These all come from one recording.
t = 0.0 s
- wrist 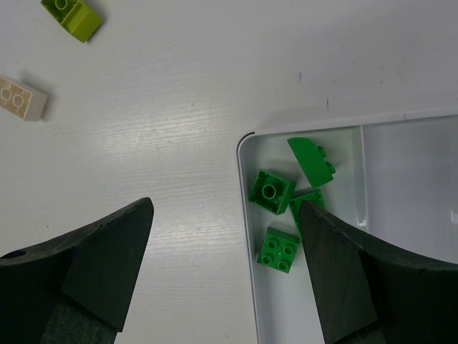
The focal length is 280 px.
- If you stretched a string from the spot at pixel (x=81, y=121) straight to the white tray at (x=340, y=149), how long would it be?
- Around 10.7 inches
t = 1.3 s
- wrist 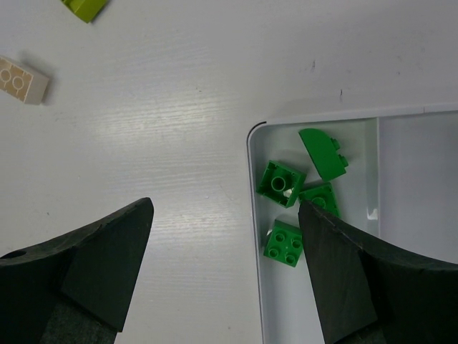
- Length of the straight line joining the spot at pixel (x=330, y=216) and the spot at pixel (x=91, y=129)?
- Around 10.7 inches
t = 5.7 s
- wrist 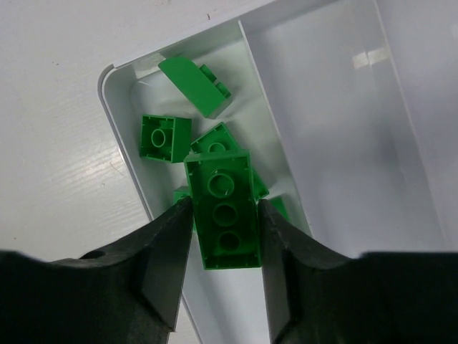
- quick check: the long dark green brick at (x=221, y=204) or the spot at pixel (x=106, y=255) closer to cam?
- The spot at pixel (x=106, y=255)
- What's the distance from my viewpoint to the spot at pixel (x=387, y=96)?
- Around 7.8 inches
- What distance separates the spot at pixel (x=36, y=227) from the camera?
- Around 9.9 inches
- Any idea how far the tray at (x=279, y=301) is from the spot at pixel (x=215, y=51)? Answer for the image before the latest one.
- Around 10.1 inches
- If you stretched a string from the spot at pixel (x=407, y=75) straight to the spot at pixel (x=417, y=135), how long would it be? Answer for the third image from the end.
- Around 2.1 inches
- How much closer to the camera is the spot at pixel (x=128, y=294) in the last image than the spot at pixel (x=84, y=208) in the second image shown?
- 9.8 inches
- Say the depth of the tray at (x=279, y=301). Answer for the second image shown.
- Around 11.4 inches
